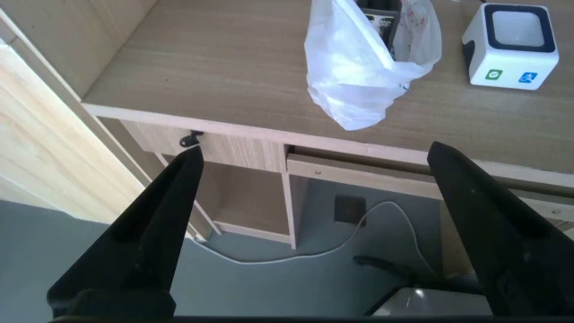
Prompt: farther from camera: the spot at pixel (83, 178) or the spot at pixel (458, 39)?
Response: The spot at pixel (83, 178).

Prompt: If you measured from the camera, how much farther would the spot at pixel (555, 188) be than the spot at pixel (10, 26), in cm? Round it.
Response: Around 11 centimeters.

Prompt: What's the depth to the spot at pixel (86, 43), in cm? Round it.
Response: Around 46 centimeters.

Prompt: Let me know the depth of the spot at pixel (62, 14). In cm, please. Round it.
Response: Around 41 centimeters.

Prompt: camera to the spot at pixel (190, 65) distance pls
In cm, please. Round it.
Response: Around 50 centimeters.

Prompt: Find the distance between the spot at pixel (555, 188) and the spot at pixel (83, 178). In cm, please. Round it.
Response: Around 96 centimeters.

